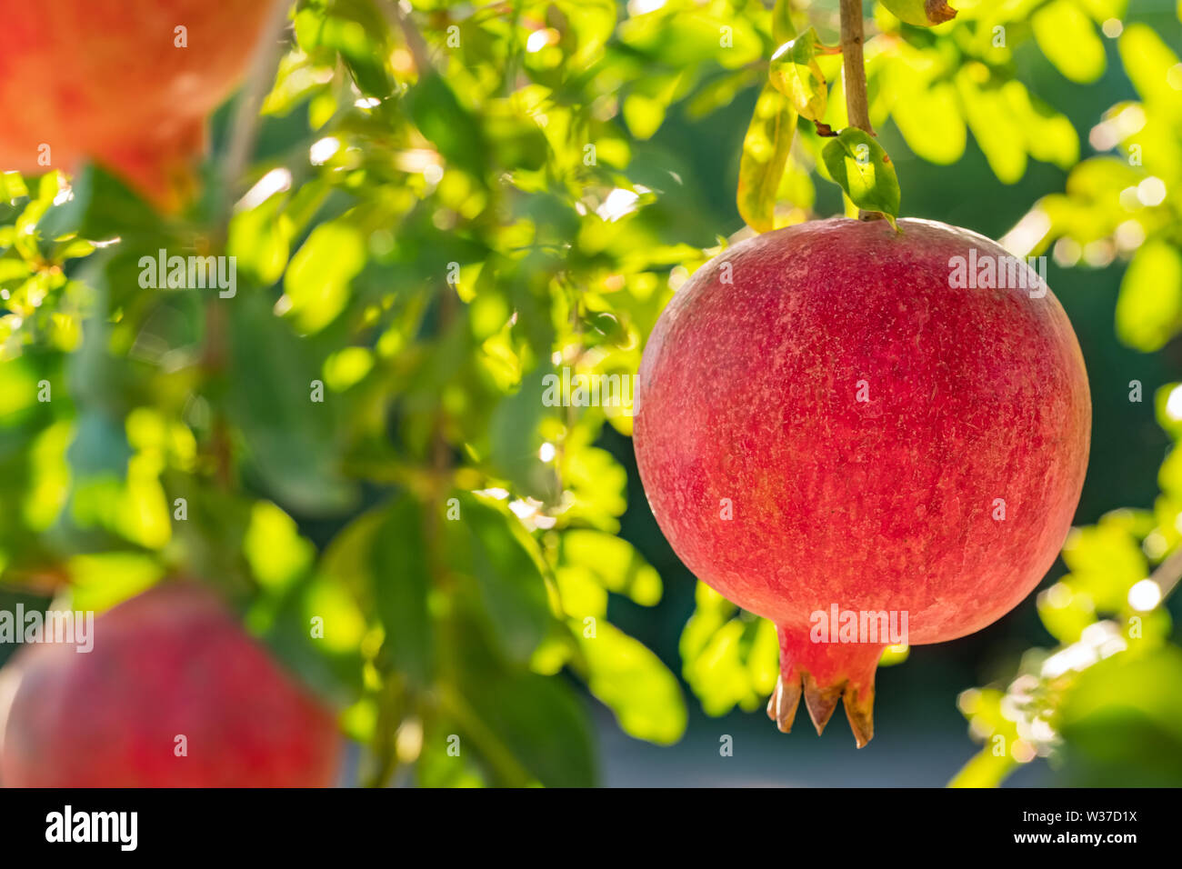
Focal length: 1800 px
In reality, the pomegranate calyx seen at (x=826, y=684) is 0.021 metres wide.
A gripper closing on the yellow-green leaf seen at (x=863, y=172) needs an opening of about 0.010 metres.
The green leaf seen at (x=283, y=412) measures 0.020 metres across.
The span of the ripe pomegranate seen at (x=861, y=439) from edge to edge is 0.085 metres.
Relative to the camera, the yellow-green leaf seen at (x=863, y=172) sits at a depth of 0.324 metres.
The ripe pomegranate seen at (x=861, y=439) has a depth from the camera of 0.332 metres.
